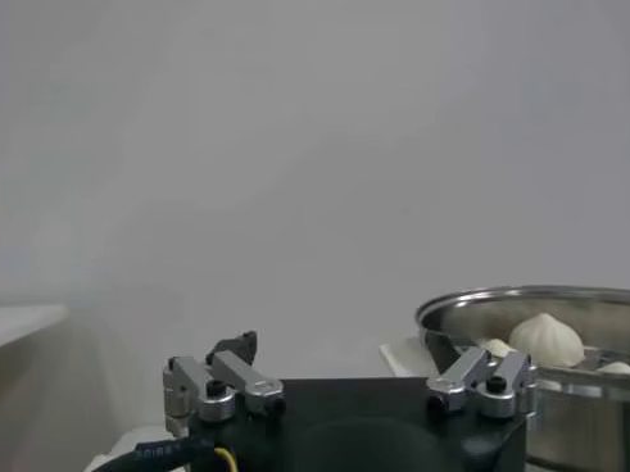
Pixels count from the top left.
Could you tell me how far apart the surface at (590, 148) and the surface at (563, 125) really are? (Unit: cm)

5.8

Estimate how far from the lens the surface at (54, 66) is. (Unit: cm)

65.3

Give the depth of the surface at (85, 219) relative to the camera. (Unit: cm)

67.1

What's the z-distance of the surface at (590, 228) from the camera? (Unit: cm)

68.4

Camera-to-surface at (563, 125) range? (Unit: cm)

67.1

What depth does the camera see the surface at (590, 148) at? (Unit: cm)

67.4

